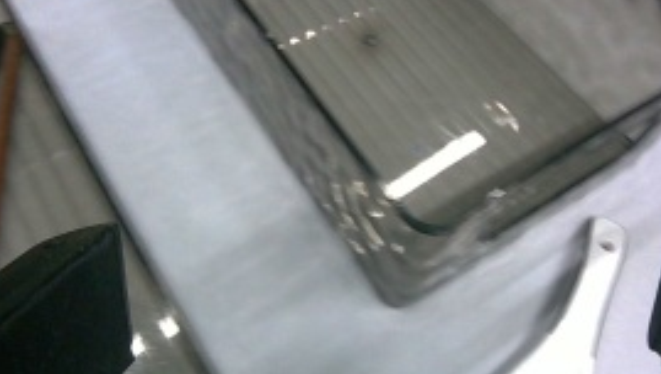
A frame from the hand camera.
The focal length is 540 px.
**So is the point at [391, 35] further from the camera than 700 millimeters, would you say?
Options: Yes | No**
No

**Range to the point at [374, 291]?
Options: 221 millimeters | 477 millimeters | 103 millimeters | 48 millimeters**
221 millimeters

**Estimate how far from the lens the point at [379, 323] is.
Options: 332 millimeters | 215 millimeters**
215 millimeters

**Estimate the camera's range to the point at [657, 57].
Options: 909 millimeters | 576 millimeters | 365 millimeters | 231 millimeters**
231 millimeters

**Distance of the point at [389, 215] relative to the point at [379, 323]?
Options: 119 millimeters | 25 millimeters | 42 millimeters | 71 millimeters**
71 millimeters

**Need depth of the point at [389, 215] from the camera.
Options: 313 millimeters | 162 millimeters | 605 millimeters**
162 millimeters

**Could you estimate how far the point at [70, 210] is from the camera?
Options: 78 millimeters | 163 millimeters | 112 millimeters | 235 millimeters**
235 millimeters

